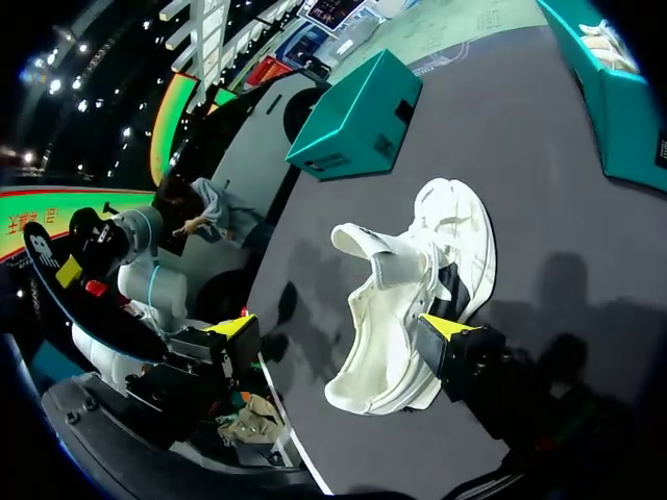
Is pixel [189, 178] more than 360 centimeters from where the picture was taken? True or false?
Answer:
False
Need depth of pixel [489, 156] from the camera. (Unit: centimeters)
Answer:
It's about 25.0 centimeters away.
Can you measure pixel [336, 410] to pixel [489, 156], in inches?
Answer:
Estimated: 18.9 inches.
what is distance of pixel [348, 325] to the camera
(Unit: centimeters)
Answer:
Estimated at 37.0 centimeters.
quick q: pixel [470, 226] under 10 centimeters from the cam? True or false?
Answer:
False
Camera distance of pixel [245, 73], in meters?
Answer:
Close to 4.673 meters.
